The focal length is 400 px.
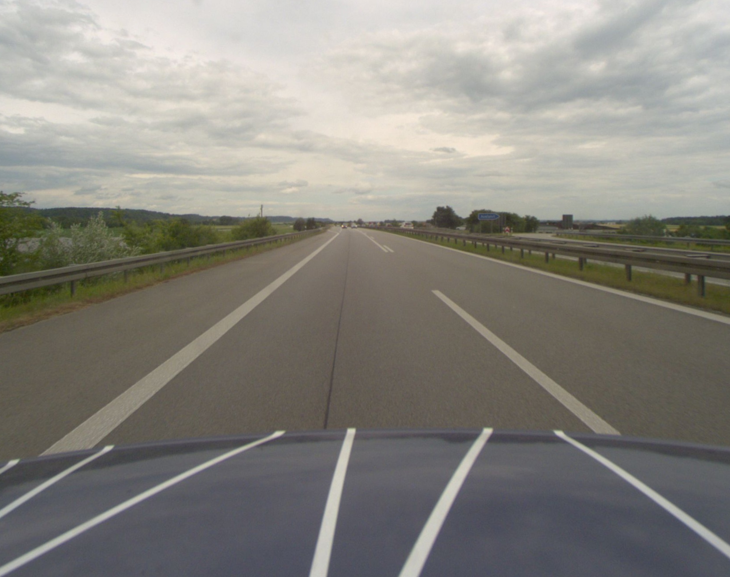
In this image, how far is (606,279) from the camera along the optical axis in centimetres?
1118

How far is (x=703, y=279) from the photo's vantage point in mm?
7331

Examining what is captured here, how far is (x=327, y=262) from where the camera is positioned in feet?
54.6

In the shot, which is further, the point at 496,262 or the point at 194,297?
the point at 496,262

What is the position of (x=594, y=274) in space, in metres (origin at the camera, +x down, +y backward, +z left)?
(-0.45, -12.06, -6.67)

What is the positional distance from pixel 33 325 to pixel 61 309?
1.20 m

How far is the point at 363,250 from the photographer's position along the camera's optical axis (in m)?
23.8

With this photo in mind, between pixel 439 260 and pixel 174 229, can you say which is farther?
pixel 174 229

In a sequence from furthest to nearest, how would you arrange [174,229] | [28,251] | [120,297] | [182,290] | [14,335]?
[174,229] > [28,251] > [182,290] > [120,297] > [14,335]

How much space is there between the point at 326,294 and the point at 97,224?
478 inches

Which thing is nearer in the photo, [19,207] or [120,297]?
[120,297]

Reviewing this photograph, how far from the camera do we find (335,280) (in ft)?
38.2

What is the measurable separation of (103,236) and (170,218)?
6470mm

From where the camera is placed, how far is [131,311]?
26.4 ft

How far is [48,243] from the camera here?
13.5 m

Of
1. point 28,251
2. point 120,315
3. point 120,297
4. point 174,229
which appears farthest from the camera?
point 174,229

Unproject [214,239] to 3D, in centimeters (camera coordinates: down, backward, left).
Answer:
(-268, -2159, 820)

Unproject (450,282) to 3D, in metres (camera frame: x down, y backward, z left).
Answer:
(-0.21, -11.25, -2.33)

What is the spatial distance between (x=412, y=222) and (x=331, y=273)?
57.1 metres

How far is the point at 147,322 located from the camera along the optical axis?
714cm

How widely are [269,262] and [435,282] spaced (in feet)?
27.5

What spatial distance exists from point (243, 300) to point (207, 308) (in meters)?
0.90

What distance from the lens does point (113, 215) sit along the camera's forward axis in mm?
19329
